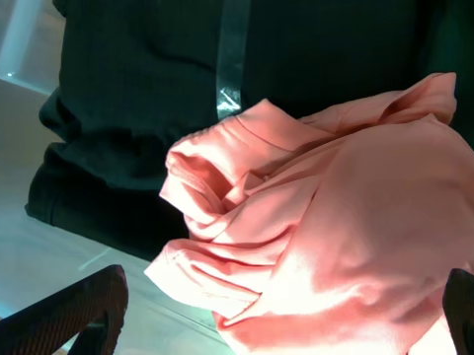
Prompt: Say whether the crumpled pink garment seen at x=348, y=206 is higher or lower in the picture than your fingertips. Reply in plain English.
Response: The crumpled pink garment seen at x=348, y=206 is higher in the picture.

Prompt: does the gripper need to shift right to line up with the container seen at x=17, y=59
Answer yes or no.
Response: No.

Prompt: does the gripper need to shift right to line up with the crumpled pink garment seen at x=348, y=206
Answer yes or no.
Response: Yes.

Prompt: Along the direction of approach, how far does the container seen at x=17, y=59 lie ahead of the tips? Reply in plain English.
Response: To be level with the container seen at x=17, y=59, the gripper must still advance 22.4 centimeters.

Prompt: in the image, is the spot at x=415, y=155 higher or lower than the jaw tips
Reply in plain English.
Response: In the image, the spot at x=415, y=155 appears higher than the jaw tips.

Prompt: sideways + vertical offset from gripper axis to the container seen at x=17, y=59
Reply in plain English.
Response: To center the container seen at x=17, y=59 on the tool axis, the gripper moves 23.9 centimeters to the left and 4.9 centimeters up.

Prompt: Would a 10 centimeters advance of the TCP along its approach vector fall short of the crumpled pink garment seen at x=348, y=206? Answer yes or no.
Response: No.

